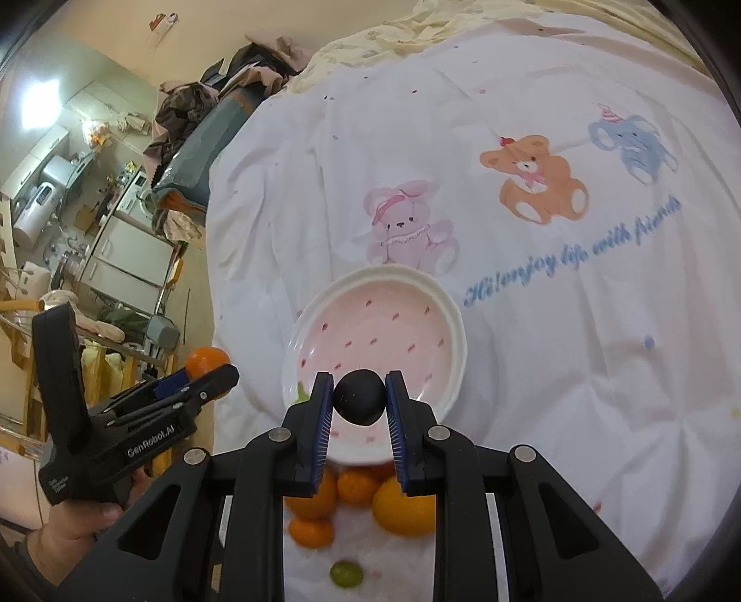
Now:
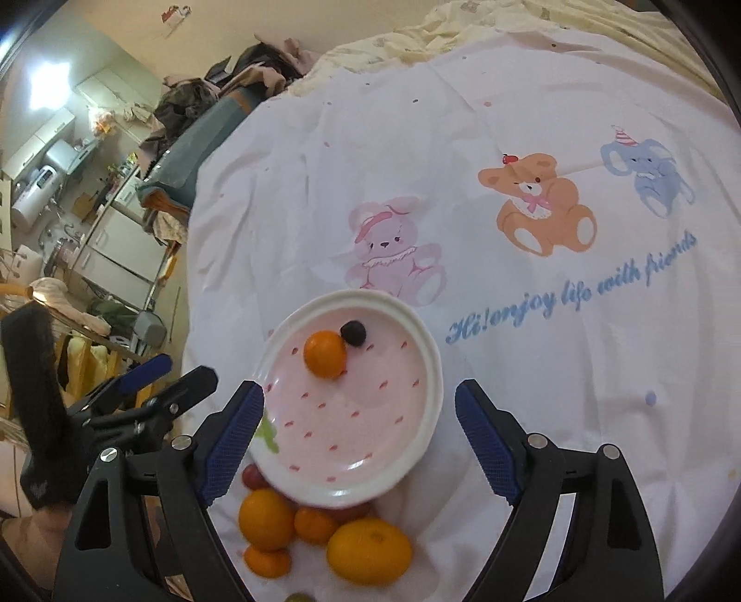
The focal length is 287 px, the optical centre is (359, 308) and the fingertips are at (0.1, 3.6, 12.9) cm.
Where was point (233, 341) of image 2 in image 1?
[263, 325]
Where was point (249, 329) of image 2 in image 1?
[277, 311]
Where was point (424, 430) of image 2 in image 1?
[453, 381]
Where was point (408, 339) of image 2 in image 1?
[431, 305]
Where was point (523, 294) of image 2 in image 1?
[527, 258]
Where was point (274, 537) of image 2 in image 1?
[318, 505]
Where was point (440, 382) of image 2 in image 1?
[463, 338]
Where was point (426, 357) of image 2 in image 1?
[448, 318]
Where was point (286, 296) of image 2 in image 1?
[312, 278]
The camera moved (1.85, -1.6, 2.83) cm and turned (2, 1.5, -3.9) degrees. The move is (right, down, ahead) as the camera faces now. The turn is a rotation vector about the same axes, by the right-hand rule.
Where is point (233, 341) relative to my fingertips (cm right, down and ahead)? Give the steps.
Match in image 1: (263, 325)
Lens distortion: too large to triangulate
Depth by eye: about 33.1 cm
Right of the camera: about -15.7 cm
Down from the camera: about 4.2 cm
From the fingertips = (right, down, depth) - fingertips = (-15.7, 4.2, 33.1) - (0.1, 3.6, 12.9) = (-15.8, 0.6, 20.2) cm
Between the fingers? no
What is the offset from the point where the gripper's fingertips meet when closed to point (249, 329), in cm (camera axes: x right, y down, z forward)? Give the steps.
Match in image 1: (277, 311)
Lens distortion: too large to triangulate
Depth by eye: about 33.3 cm
Right of the camera: about -13.6 cm
Down from the camera: about 2.5 cm
From the fingertips = (right, down, depth) - fingertips = (-13.6, 2.5, 33.3) - (0.1, 3.6, 12.9) = (-13.7, -1.1, 20.4) cm
Between the fingers? no
